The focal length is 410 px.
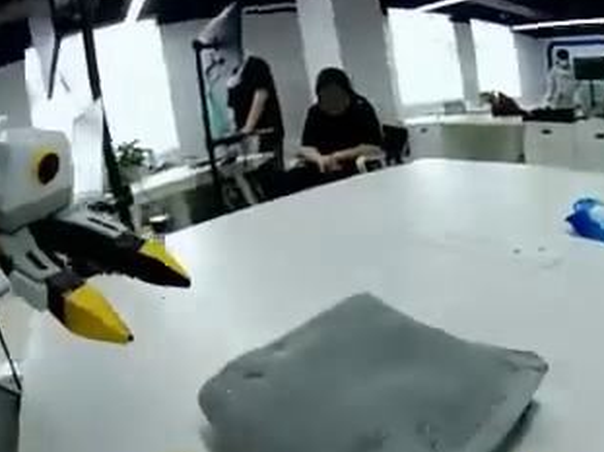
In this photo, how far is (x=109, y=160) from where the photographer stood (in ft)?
3.410

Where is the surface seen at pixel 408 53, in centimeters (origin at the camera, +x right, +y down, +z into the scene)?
(145.5, -252.3, 541.0)

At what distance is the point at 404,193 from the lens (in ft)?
2.910

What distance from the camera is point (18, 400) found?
0.342 metres

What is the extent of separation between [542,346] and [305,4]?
5.218m

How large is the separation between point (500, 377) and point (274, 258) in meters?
0.428

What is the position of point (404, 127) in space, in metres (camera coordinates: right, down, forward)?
(0.911, -0.917, 3.590)

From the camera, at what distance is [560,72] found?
490.9 cm

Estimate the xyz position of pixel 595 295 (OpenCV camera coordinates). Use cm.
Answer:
(29.3, 6.1, 33.3)

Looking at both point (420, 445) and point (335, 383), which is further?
point (335, 383)

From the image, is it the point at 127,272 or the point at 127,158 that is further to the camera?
the point at 127,158

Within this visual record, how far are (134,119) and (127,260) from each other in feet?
15.502

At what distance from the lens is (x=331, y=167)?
7.805ft

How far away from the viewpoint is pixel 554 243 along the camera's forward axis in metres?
0.474

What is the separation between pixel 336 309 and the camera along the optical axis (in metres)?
0.326

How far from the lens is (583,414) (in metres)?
0.201

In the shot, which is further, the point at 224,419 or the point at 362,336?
the point at 362,336

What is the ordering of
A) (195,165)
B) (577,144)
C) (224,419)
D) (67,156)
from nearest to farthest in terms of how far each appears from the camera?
(224,419)
(67,156)
(577,144)
(195,165)

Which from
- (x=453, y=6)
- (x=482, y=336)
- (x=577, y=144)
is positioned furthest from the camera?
(x=453, y=6)

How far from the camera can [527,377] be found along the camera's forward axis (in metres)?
0.213

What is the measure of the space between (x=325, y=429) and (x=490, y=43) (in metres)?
7.314

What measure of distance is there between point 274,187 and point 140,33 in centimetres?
330.4
